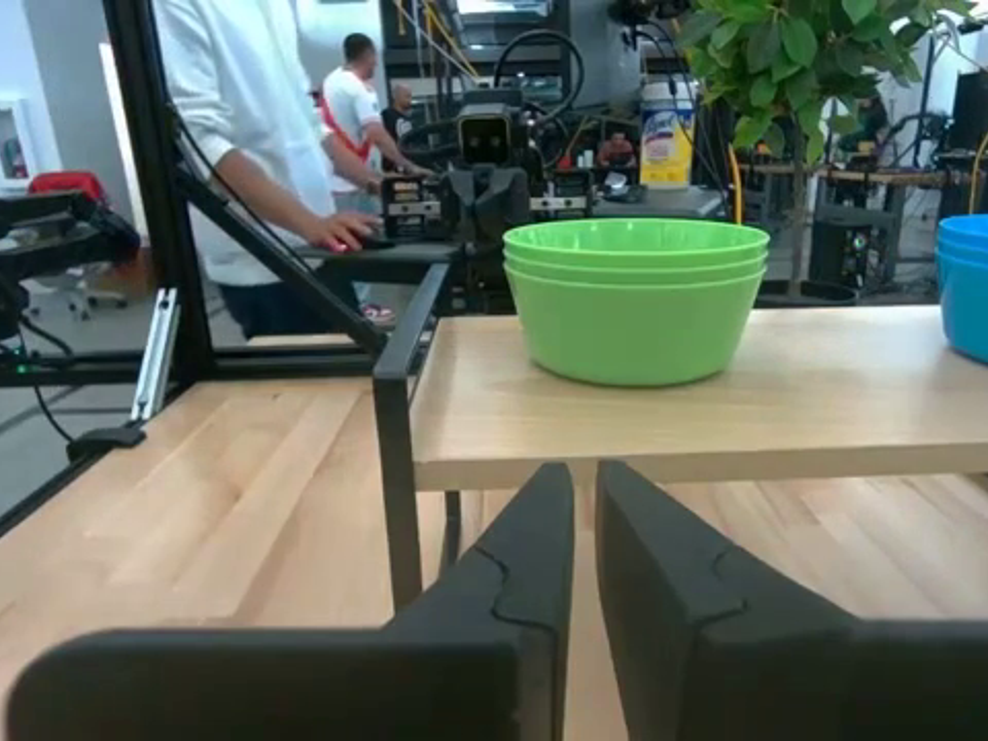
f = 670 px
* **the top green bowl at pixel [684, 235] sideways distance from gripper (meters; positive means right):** +0.074
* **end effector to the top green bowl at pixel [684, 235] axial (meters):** 0.256
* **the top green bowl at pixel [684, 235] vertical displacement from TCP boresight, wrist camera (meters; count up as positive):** +0.001
